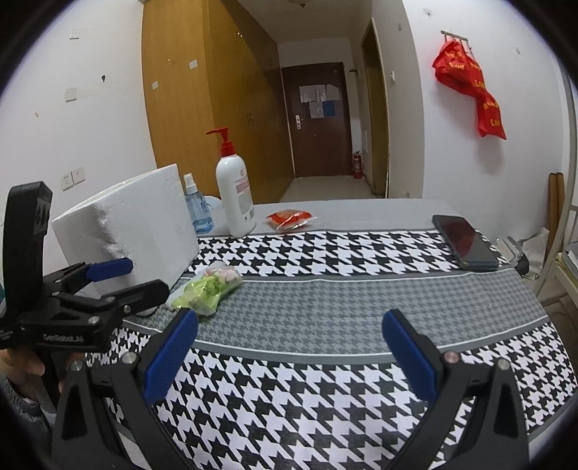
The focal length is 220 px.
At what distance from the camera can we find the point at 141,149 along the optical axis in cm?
124.1

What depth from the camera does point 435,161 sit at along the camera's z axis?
1001mm

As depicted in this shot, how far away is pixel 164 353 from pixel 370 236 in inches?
13.22

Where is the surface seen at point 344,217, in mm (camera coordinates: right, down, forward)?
(104, -54, 413)

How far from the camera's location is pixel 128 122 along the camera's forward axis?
1.053 metres

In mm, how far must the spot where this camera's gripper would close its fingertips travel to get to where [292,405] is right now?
88

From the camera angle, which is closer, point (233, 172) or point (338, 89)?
point (233, 172)

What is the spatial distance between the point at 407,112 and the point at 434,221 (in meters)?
1.241

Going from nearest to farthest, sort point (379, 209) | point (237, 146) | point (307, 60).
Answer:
point (379, 209), point (237, 146), point (307, 60)

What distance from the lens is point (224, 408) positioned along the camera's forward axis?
5.48 inches

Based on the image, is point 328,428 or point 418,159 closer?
point 328,428

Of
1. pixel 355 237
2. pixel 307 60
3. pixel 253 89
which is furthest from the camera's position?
pixel 307 60

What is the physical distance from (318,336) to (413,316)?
0.335 feet

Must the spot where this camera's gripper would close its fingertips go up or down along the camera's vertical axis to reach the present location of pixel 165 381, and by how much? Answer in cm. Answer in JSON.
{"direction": "down", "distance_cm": 1.7}

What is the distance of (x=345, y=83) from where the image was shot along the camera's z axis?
9.224ft

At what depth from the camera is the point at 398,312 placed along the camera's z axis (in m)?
0.097

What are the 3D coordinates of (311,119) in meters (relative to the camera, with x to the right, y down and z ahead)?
(0.359, -2.112, 3.266)

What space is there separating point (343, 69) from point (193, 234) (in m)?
3.832

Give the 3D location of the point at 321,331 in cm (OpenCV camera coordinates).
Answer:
(3.1, 8.3, 20.3)

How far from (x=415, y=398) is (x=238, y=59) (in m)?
2.263

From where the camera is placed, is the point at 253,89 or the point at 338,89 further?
the point at 338,89

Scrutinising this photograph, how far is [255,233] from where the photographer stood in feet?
1.336

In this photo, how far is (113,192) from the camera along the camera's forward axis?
17.6 cm

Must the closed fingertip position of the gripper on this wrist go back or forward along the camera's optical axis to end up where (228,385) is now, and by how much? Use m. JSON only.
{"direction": "forward", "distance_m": 0.030}

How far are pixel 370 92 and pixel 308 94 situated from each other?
139.4cm

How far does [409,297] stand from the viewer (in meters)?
0.219

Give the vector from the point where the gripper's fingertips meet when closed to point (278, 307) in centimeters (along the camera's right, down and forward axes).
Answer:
(-1.4, 3.1, 11.0)
